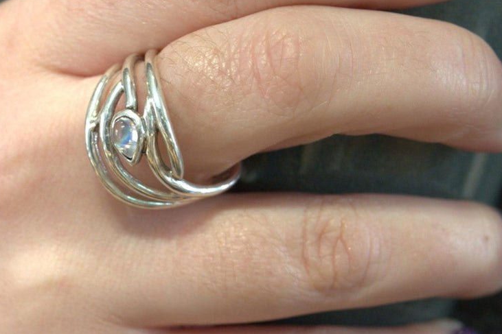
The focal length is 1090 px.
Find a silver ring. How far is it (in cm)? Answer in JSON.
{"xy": [140, 140], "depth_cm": 15.9}
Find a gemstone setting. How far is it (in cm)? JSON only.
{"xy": [128, 135], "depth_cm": 16.0}
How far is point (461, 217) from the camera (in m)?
0.179
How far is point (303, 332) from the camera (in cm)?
18.4
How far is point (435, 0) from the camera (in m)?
0.160
